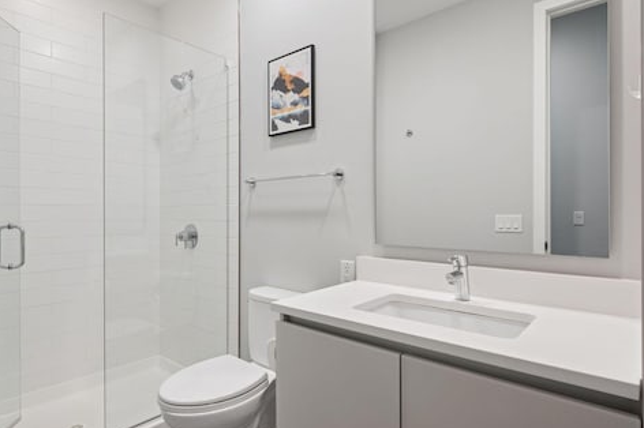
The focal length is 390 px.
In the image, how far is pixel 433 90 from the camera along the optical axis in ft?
5.07

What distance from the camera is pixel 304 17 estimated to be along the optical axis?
6.26ft

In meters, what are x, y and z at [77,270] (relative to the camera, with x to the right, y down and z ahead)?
(-1.58, 0.36, 2.32)

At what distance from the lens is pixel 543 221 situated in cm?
134

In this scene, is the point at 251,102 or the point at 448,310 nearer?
the point at 448,310

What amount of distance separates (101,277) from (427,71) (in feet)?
7.59

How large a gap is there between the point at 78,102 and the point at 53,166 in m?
0.45

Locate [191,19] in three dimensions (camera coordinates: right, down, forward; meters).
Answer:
(-0.89, -1.32, 2.52)

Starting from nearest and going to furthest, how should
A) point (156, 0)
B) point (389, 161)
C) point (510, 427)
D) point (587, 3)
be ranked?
point (510, 427) < point (587, 3) < point (389, 161) < point (156, 0)

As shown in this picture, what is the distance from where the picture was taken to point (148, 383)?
1.98 m

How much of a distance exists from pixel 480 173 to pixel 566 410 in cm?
84

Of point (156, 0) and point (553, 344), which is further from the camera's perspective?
point (156, 0)

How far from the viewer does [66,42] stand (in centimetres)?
226

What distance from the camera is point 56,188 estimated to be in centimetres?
222

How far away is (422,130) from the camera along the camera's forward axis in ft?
5.16

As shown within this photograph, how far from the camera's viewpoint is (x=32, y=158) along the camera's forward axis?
2117 millimetres

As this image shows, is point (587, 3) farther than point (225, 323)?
No

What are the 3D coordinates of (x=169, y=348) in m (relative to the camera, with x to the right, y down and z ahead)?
(-0.89, 0.78, 2.15)

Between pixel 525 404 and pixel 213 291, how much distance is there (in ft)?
5.85

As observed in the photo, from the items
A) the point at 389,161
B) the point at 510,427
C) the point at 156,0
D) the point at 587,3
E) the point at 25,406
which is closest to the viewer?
the point at 510,427

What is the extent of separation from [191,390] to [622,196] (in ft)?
5.17

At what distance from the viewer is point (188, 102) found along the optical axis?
219 cm

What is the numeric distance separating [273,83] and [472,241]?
49.8 inches
